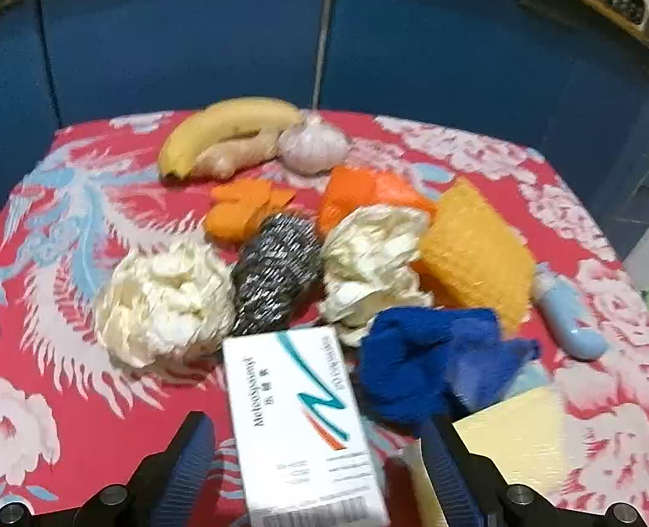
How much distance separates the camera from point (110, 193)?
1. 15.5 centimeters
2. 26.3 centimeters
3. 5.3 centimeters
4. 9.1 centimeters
2.
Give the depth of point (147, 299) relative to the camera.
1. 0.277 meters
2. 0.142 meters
2.
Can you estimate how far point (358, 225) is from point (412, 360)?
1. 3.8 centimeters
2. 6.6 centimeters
2.
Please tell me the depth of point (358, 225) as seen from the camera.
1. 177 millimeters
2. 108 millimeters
1.
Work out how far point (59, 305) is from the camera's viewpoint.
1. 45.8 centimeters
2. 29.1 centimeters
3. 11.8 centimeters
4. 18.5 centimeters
4.
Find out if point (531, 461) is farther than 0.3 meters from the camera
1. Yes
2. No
2.
